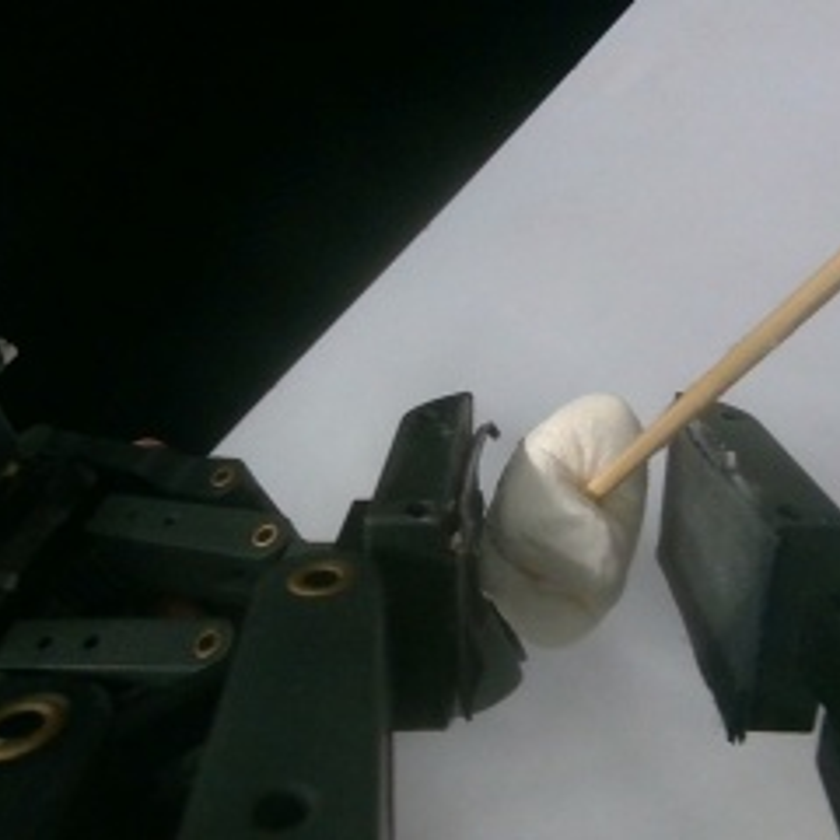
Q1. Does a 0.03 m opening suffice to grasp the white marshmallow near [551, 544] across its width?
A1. Yep

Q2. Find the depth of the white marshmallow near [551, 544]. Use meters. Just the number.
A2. 0.085

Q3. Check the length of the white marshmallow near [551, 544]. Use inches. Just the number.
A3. 1.2

